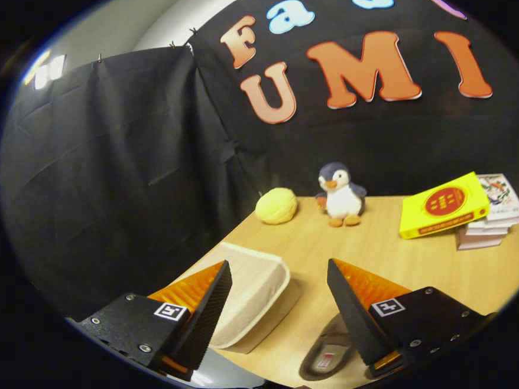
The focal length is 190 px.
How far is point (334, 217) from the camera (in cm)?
65.1
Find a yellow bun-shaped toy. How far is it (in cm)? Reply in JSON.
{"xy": [274, 208], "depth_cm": 73.2}
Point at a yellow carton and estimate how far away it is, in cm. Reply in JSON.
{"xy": [437, 213], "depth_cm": 39.1}
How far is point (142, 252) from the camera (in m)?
0.753
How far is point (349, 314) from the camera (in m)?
0.083
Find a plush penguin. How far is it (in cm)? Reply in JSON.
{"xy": [340, 199], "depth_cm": 63.0}
